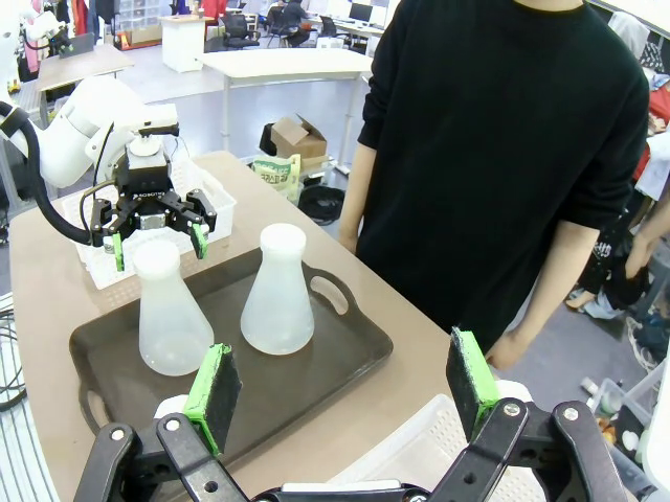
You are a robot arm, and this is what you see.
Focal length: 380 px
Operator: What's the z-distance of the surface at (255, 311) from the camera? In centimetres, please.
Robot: about 47 centimetres
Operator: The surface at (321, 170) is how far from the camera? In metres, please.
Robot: about 2.50 metres
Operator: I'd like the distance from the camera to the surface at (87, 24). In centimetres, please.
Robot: about 254 centimetres
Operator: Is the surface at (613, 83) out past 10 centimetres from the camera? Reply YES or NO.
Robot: YES
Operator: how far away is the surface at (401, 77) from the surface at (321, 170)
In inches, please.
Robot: about 80 inches
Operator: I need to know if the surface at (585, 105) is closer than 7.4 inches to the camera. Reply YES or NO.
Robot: NO
